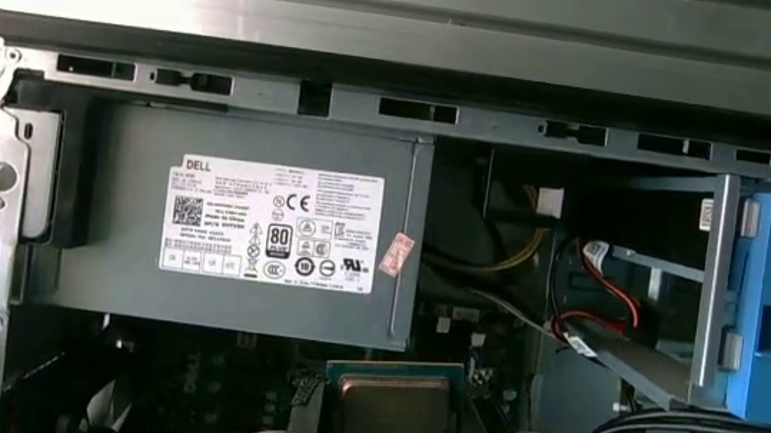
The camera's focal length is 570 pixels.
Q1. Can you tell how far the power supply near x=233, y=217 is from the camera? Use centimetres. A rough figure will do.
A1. That's 21 cm.

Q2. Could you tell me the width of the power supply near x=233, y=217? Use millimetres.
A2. 76 mm wide.

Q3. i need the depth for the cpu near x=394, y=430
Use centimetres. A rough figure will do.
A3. About 15 cm from the camera.

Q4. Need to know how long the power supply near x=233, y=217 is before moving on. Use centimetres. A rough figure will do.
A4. Somewhere around 12 cm.

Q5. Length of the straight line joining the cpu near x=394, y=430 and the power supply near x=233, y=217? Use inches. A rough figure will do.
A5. About 4 in, straight-line.

